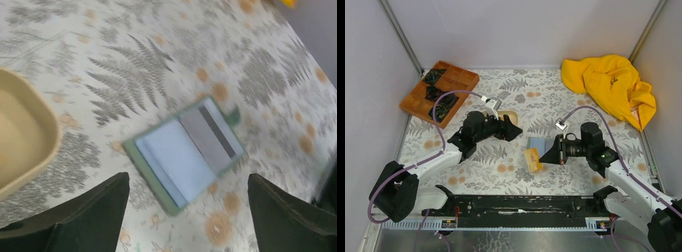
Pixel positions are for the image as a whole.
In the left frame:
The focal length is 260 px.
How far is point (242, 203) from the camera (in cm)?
36.2
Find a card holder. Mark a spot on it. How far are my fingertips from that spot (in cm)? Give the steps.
Where the fingertips would meet: at (188, 175), depth ≈ 14.9 cm
Card holder: at (186, 155), depth ≈ 32.6 cm
Ahead = object depth - fingertip depth = 32.6 - 14.9 = 17.7 cm
Right of the fingertips ≈ -0.6 cm
Down from the fingertips ≈ -0.4 cm
Straight-line distance = √(ahead² + right² + down²) = √(17.7² + (-0.6)² + (-0.4)²) = 17.7 cm
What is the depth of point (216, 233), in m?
0.326
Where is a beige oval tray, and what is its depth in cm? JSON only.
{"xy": [35, 125], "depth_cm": 24.9}
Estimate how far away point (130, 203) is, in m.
0.282
